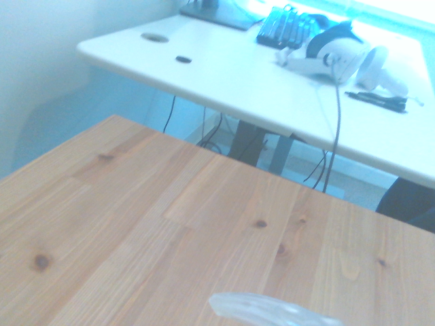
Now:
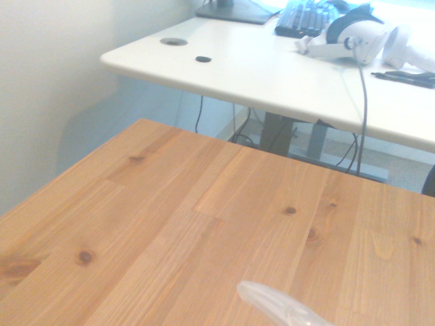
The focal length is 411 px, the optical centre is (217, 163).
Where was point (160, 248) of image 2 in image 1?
[125, 255]
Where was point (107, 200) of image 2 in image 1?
[71, 199]
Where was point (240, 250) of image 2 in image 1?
[208, 263]
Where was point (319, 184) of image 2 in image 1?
[290, 199]
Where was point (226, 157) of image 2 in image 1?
[199, 164]
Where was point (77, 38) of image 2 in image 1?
[51, 24]
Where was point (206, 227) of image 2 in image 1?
[175, 236]
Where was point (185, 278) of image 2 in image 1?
[149, 289]
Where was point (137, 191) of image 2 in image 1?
[104, 192]
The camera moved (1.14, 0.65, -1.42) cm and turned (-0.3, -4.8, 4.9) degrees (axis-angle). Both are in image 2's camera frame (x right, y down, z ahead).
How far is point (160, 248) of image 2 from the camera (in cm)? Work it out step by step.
Same point in image 1: (125, 255)
Lens distortion: small
Corrected for the turn = (125, 255) rotated by (0.3, 4.8, -4.9) degrees = (169, 257)
Disparity in x = 169 − 160 = 9 px, too small to triangulate
Depth ≈ 45.2 cm
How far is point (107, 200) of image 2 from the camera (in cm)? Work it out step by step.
Same point in image 1: (71, 199)
Lens distortion: small
Corrected for the turn = (71, 199) rotated by (0.3, 4.8, -4.9) degrees = (112, 207)
Disparity in y = 207 − 200 = 7 px, too small to triangulate
Depth ≈ 52.0 cm
